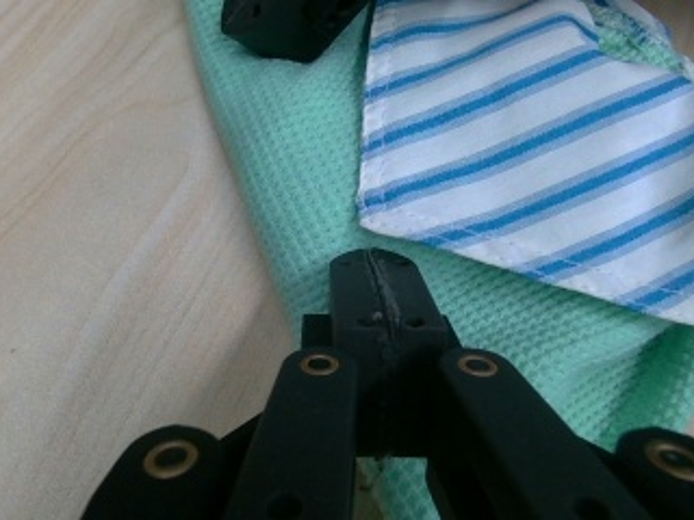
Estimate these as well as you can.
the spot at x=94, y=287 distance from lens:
11.2cm.
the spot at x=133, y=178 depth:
12.1cm.
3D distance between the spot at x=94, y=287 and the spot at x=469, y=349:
8.9cm.
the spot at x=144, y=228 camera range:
11.8cm.
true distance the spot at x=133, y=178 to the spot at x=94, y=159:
1.2cm.
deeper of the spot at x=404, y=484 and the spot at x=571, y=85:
The spot at x=571, y=85.
